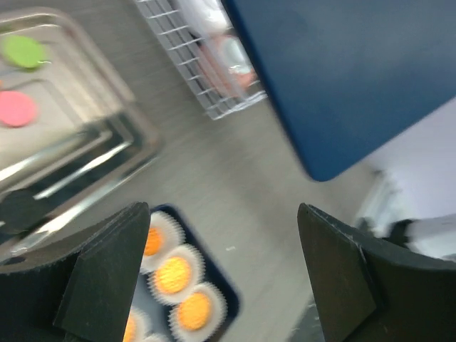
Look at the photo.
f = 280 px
Looking at the gripper, you'd find the orange cookie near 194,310 off to the left in this shot.
to get centred horizontally in the frame, the dark blue dish near 144,302 needs to go right.
